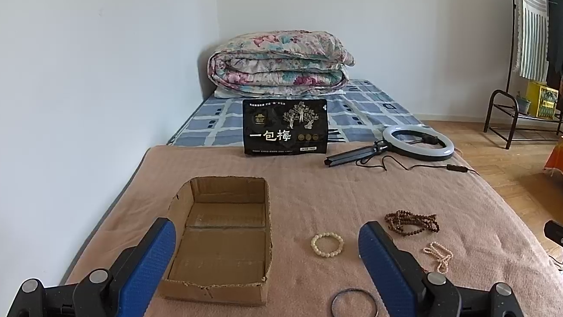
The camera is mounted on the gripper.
[request] Does the black snack bag at (283, 127) measure less than 0.09 m from side to side?
[reply] No
[request] What's the end-to-end length of the black snack bag at (283, 127), in m? A rough figure will do.
[reply] Estimated 0.23 m.
[request] What distance is the clothes rack at (487, 125) from the camera at, in m? A rough figure will do.
[reply] The clothes rack at (487, 125) sits about 1.58 m away.
[request] depth from camera for the black snack bag at (283, 127)
In m, please. A rough figure will do.
[reply] It's 0.72 m away.
[request] Using depth, how far is the black snack bag at (283, 127) from the clothes rack at (487, 125), in m? A rough figure will do.
[reply] 1.95 m
